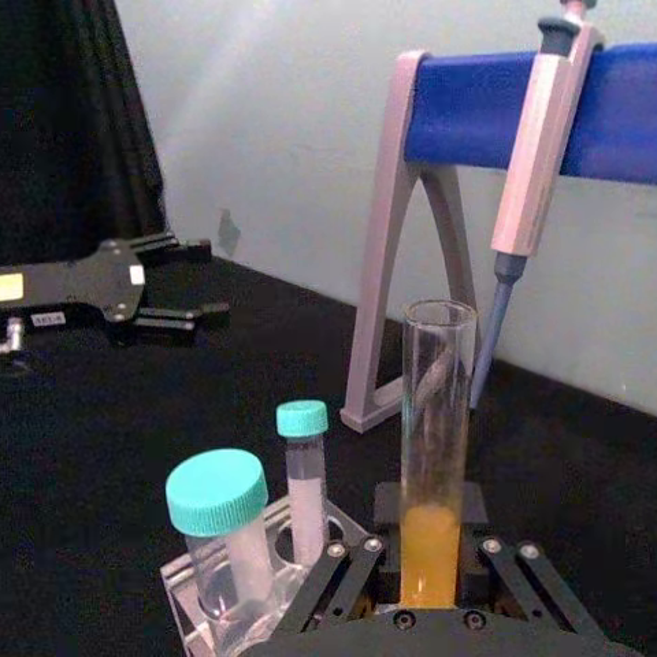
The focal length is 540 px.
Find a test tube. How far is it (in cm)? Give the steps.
Location: (426, 403)
Opposite edges: (401, 453), (464, 455)
Apparent size = √((464 - 401)² + (455 - 453)²) = 63 px
Actual size ≈ 1.5 cm
Distance = focal length · actual size / apparent size = 540 · 1.5 / 63 = 12.9 cm
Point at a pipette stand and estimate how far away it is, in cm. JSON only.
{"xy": [371, 404], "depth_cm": 42.6}
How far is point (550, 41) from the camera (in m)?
0.260
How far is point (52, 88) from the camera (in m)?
0.818
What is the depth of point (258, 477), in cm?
19.3
